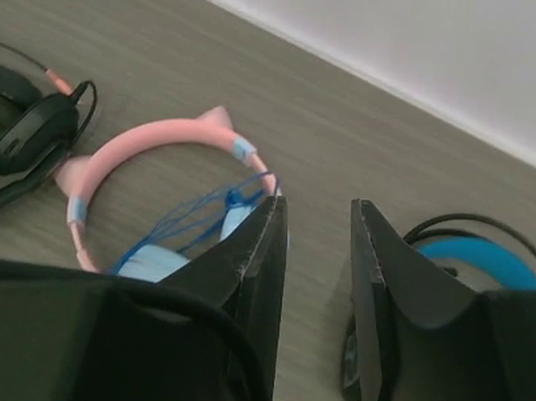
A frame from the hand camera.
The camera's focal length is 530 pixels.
1. Should the TCP slide left or right to align with the pink headphones?
left
2. How far in the gripper's pointing direction does the pink headphones lie beyond the fingertips? A rough figure will do.
7 in
